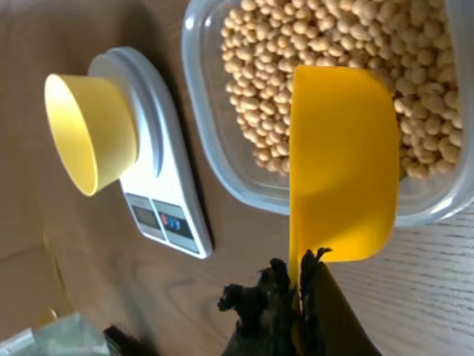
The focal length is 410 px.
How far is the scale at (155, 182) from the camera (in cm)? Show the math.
True size ~ 22.0 cm
Opposite edges: (119, 48), (177, 249)
Apparent size = sqrt((177 - 119)**2 + (249 - 48)**2) = 209 px
Distance from the camera = focal length * true size / apparent size = 410 * 22.0 / 209 = 43.2 cm
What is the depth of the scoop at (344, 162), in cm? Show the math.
True size ~ 5.8 cm
Opposite edges: (344, 68), (344, 261)
Apparent size = 261 - 68 = 193 px
Distance from the camera = focal length * true size / apparent size = 410 * 5.8 / 193 = 12.3 cm
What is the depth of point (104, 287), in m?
0.80
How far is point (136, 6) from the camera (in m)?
0.41
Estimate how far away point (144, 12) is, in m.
0.40
